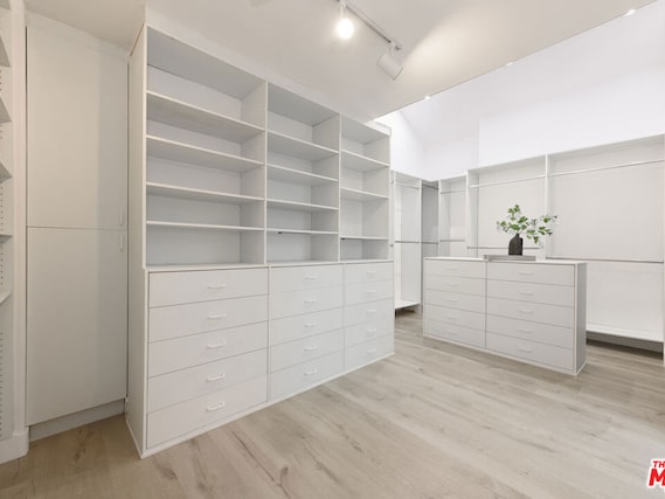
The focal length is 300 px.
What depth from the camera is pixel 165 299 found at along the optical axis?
5.27ft

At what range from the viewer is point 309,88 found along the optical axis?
2444mm

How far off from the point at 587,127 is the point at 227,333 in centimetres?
456

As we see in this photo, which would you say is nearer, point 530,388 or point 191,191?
point 191,191

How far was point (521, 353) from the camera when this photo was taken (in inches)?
112

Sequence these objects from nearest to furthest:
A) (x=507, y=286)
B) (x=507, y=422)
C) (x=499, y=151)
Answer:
(x=507, y=422) → (x=507, y=286) → (x=499, y=151)

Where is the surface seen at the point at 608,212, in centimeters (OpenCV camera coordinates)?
(313, -43, 343)

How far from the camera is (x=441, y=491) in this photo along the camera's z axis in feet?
4.40

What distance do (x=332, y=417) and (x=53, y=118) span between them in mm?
2475

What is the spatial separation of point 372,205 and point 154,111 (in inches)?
83.4

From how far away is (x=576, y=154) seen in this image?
3582mm

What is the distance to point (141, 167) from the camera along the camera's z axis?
1643mm

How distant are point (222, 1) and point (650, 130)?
4.30 meters

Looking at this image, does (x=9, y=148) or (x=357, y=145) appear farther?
(x=357, y=145)

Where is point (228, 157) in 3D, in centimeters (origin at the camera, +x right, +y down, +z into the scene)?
(-68, -60, 194)

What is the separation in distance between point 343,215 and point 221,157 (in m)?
1.53

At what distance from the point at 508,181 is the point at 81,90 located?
453 cm

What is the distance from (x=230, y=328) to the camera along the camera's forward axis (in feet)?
6.14

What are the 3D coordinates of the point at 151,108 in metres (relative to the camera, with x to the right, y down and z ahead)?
(-1.12, -0.87, 1.83)

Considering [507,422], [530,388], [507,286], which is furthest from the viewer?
[507,286]

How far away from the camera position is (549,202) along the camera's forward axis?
12.4ft

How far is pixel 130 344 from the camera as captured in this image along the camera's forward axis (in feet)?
6.18
